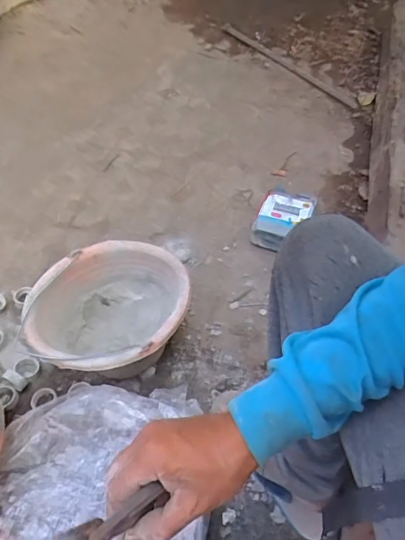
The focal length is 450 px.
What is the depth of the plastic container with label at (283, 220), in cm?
108.4
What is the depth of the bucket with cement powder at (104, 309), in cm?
81.3
